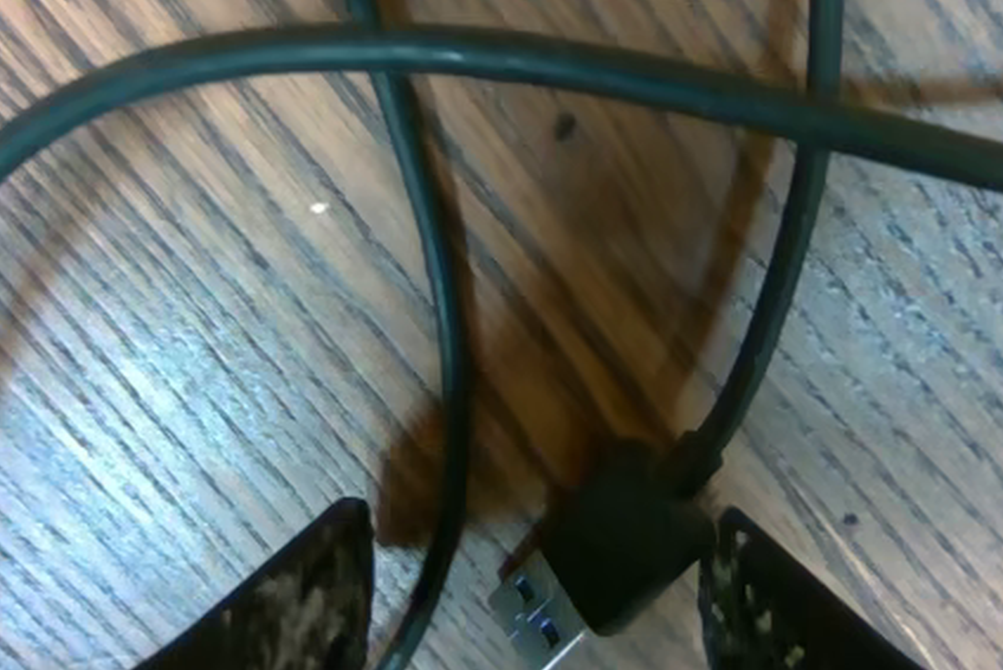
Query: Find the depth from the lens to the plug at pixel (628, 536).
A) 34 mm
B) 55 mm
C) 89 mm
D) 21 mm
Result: C
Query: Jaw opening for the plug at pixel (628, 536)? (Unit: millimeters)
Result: 14 mm
